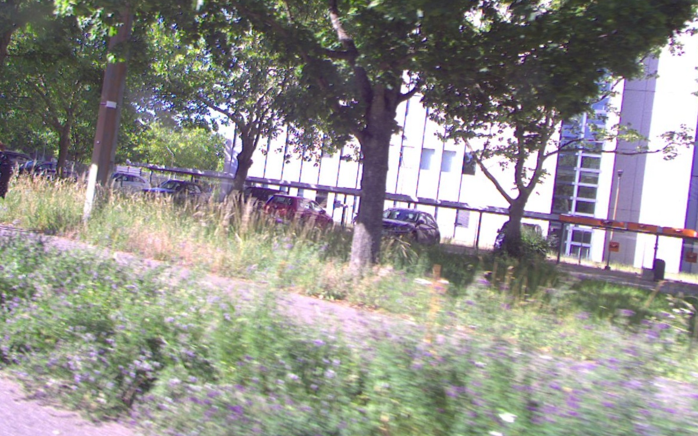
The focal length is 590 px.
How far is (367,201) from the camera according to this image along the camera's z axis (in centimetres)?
943

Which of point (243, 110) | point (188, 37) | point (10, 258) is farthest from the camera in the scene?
point (243, 110)

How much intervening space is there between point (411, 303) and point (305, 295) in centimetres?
143

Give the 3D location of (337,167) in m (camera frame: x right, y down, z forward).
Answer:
(-1.12, -4.44, 53.47)

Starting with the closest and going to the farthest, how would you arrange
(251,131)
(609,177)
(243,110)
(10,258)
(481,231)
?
(10,258)
(243,110)
(251,131)
(609,177)
(481,231)

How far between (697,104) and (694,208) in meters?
7.49

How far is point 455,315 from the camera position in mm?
7547

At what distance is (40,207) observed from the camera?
1074 centimetres

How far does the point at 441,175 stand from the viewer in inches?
2024

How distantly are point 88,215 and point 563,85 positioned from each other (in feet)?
27.5

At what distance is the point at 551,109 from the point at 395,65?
2.39m

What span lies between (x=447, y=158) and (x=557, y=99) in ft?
148

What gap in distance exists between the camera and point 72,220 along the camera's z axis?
1073cm

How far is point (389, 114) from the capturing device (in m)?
9.47

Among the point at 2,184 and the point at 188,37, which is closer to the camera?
the point at 188,37

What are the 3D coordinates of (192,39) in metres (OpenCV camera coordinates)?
(-2.43, -2.67, 8.78)

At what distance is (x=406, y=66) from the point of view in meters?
8.77

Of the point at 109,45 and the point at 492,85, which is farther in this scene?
the point at 109,45

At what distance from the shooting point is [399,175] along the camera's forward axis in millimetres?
52248

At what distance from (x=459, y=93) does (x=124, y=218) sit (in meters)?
7.39

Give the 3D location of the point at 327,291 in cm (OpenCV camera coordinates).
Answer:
(-33, 100, 834)

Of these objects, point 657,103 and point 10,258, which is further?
point 657,103

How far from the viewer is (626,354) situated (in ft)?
22.0
